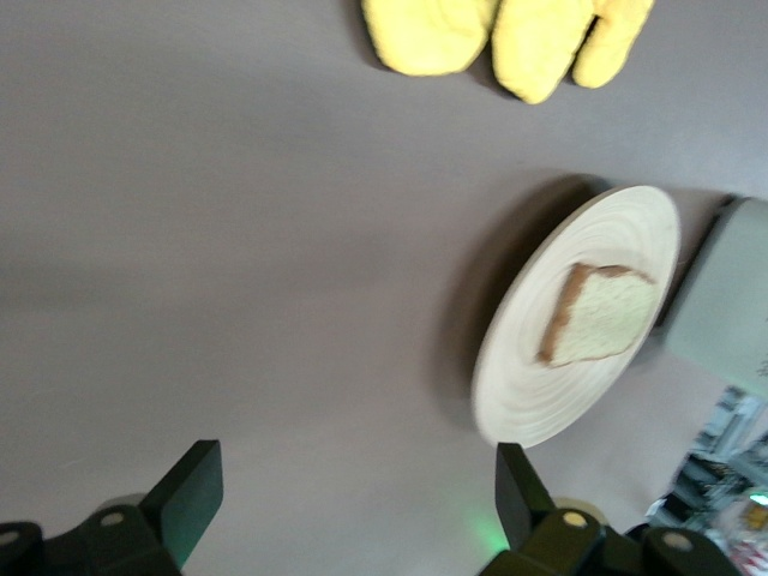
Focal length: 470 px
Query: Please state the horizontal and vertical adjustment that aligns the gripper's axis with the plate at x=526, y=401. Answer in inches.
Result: 6 in to the right; 3 in down
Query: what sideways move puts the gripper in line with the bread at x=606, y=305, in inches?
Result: 9 in to the right
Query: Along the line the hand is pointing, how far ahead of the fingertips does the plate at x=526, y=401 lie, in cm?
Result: roughly 33 cm
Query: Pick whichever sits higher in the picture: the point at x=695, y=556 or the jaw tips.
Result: the jaw tips
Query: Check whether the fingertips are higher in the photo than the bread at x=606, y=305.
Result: no
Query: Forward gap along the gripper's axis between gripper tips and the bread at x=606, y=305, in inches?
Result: roughly 13 in
